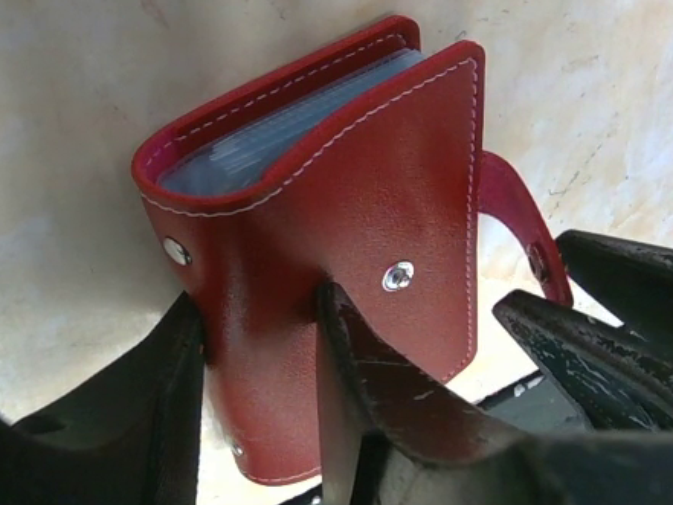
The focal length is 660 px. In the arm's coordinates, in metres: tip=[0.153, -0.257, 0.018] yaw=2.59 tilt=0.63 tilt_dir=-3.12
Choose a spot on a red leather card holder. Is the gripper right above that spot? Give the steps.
Red leather card holder: pixel (368, 202)
Where the gripper would land: (264, 299)
Offset right in the image ≈ 0.017 m
Offset up in the image ≈ 0.026 m
Image right, in the arm's axes = (cos(yaw), sin(yaw)) = (cos(2.59), sin(2.59)) = (-0.852, 0.524)
Image up, in the arm's axes = (-sin(yaw), cos(yaw)) = (-0.524, -0.852)
Move = offset right × image right + offset up × image up = 0.017 × (-0.852, 0.524) + 0.026 × (-0.524, -0.852) = (-0.028, -0.013) m
Goal = tip + move = (0.153, -0.257) + (-0.028, -0.013) = (0.125, -0.270) m
Length of the move = √((-0.028)² + (-0.013)²) = 0.031 m
Lined up (within 0.02 m)? 0.031 ≥ 0.02, so no
